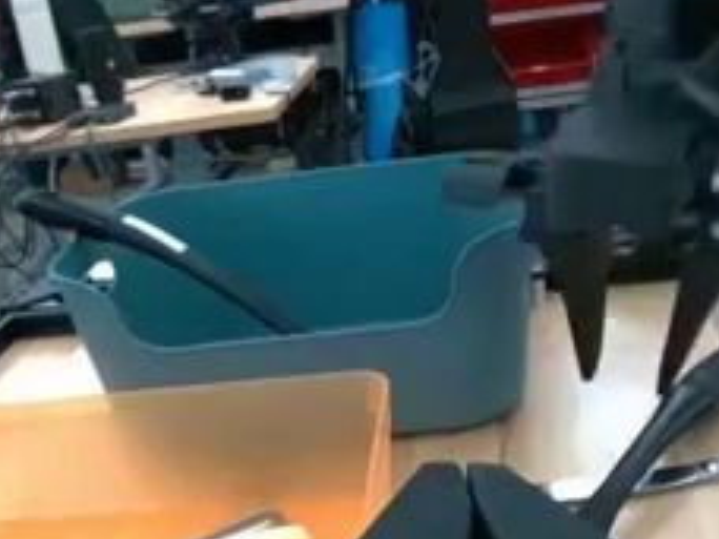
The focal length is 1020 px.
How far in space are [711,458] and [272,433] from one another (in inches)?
9.00

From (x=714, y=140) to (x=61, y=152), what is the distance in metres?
2.10

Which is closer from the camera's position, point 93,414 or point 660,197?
point 660,197

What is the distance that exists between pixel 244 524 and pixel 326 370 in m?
0.10

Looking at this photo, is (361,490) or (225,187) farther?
(225,187)

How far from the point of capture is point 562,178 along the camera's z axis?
15.17 inches

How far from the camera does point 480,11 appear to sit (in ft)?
2.24

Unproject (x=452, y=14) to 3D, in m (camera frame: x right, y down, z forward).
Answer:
(0.061, -0.165, 0.676)

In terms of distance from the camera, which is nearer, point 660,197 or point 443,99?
point 660,197

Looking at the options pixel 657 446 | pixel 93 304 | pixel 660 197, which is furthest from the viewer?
pixel 93 304

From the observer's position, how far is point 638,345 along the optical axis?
66.7 centimetres

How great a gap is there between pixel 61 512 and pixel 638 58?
38.2 centimetres

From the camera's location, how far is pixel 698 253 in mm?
428

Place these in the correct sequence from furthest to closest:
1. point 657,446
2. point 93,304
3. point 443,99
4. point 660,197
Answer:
point 443,99, point 93,304, point 657,446, point 660,197

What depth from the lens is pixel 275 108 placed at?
90.35 inches

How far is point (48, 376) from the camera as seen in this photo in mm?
759

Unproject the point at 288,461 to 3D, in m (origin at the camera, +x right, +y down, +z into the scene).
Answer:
(-0.037, 0.102, 0.535)

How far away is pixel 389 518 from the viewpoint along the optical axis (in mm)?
88

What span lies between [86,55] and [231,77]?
0.47m

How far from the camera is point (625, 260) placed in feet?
2.52

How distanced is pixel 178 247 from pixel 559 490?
0.28 m

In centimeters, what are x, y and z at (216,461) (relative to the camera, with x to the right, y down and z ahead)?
(-7.7, 10.3, 54.0)

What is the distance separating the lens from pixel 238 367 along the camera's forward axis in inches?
21.94
